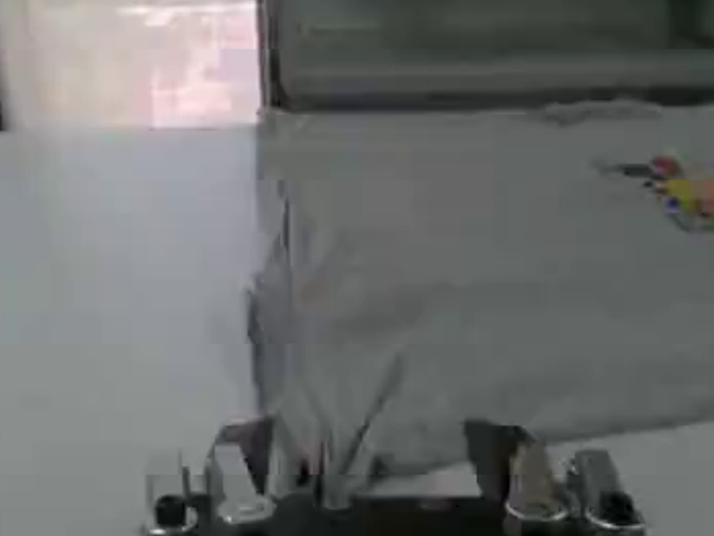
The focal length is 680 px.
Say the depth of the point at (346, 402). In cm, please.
25.9 centimetres
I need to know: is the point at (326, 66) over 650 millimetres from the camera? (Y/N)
Y
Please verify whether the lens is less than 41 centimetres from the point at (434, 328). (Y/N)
Y
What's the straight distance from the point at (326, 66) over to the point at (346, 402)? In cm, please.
100.9 centimetres
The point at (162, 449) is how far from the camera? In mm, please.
237 millimetres
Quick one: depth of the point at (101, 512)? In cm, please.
21.0 centimetres
